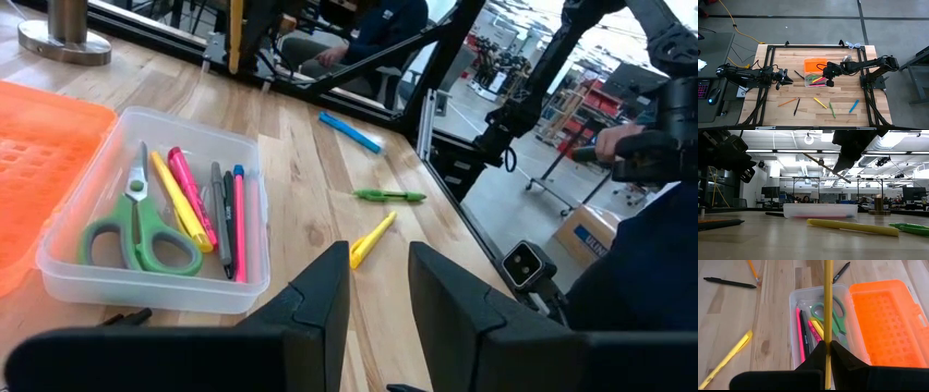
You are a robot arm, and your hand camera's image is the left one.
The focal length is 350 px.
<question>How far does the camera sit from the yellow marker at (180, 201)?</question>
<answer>30.2 cm.</answer>
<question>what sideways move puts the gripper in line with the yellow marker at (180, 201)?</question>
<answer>Left by 15.7 cm.</answer>
